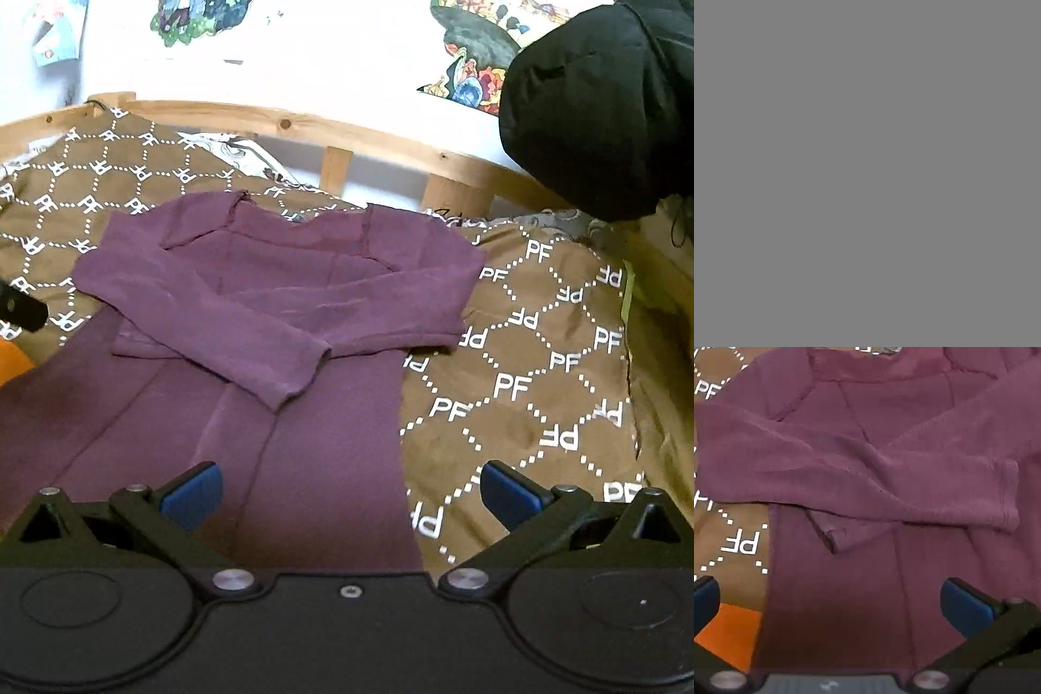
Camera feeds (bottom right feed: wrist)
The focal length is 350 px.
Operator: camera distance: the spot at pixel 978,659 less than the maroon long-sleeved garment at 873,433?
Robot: yes
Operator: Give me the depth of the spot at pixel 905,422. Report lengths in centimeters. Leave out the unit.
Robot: 40.0
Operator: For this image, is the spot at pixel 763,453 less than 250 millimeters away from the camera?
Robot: no
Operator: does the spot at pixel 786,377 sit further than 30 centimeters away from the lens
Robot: yes
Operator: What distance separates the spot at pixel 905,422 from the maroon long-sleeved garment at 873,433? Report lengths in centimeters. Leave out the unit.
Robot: 4.2
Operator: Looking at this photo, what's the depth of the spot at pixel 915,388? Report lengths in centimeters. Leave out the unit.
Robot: 42.2
